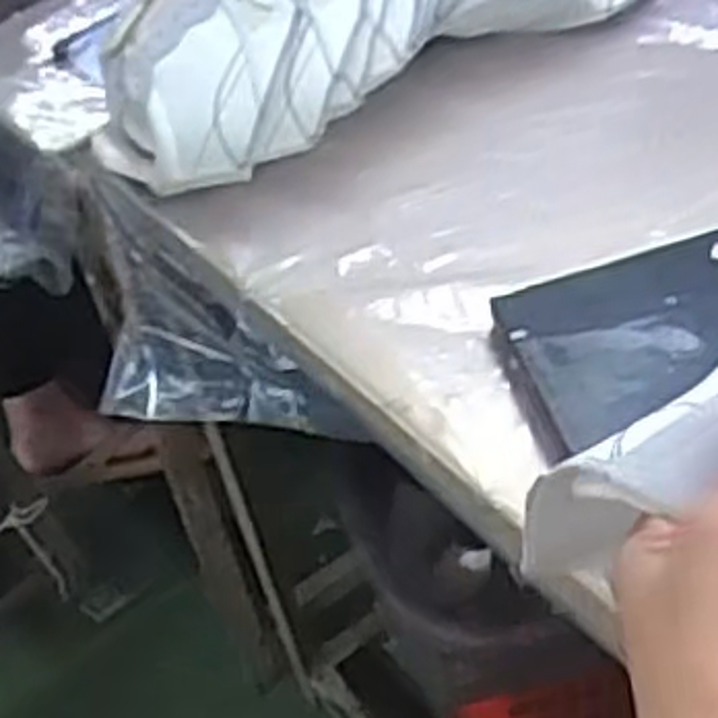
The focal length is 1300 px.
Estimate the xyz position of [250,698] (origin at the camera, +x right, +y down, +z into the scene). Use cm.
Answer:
(-12.6, 39.3, 149.3)

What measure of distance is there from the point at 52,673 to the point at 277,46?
2.921 feet

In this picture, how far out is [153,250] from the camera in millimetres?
934

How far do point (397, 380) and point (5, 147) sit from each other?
44.5cm

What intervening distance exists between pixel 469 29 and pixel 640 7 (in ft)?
0.42

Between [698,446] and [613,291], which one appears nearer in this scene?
[698,446]

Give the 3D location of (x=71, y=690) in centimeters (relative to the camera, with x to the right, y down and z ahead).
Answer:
(-32.4, 37.3, 144.8)

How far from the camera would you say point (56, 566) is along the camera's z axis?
1.45 meters

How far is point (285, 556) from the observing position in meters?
1.33

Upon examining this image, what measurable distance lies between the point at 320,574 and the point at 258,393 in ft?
1.39

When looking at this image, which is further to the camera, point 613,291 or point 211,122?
point 211,122

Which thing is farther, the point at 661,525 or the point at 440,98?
the point at 440,98

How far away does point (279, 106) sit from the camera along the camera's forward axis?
822 mm

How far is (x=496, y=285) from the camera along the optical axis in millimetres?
773

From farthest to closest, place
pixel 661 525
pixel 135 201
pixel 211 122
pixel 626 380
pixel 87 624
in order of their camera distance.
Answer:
pixel 87 624 > pixel 135 201 > pixel 211 122 > pixel 626 380 > pixel 661 525

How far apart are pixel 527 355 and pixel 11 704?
3.093 ft

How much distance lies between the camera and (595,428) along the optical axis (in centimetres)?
66.2

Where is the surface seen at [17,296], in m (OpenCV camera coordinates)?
(-0.276, -0.051, 1.049)

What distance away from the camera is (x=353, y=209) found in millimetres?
831

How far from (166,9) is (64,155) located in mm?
160

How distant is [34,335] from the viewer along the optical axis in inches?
44.15

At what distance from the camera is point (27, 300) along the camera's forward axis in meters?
1.05

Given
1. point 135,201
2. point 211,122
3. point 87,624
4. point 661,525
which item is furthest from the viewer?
point 87,624
